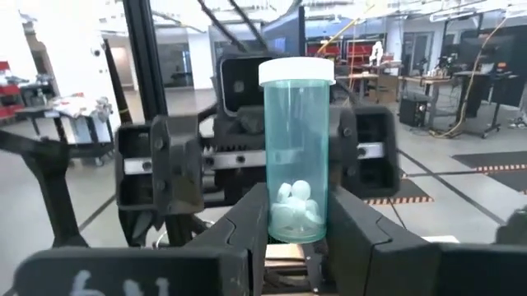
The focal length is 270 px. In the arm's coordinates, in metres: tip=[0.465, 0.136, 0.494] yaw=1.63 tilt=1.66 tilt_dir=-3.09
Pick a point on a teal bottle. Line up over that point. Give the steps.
Teal bottle: at (296, 148)
Spot straight below the gripper: (292, 195)
Gap right in the picture ≈ 0.003 m
Gap up in the picture ≈ -0.008 m, ignoring height (the point only appears above the landing spot because of the viewpoint)
Picture right, in the arm's axes = (cos(yaw), sin(yaw)) = (cos(1.63), sin(1.63)) = (-0.059, 0.998)
Picture up, in the arm's axes = (-sin(yaw), cos(yaw)) = (-0.998, -0.059)
Move = gap right * picture right + gap up * picture up = 0.003 * (-0.059, 0.998) + (-0.008) * (-0.998, -0.059) = (0.008, 0.003) m
Target = tip + move = (0.465, 0.136) + (0.008, 0.003) = (0.473, 0.139) m
Distance to move = sqrt(0.008^2 + 0.003^2) = 0.009 m
Lined up before moving (within 0.02 m)? 0.009 < 0.02, so yes
